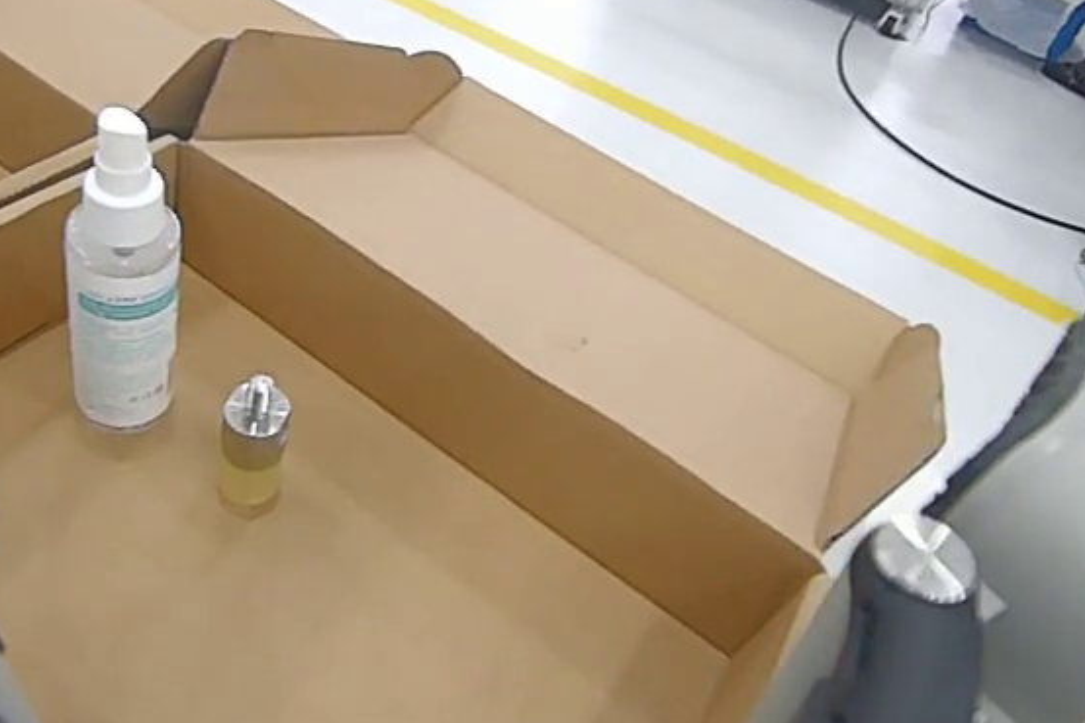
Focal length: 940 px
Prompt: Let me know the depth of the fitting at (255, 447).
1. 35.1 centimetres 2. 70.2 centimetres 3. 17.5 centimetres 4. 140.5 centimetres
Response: 1

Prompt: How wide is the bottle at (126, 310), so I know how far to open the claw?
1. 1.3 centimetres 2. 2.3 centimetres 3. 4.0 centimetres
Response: 3

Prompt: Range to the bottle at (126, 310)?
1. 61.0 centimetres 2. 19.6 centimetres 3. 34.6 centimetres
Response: 3

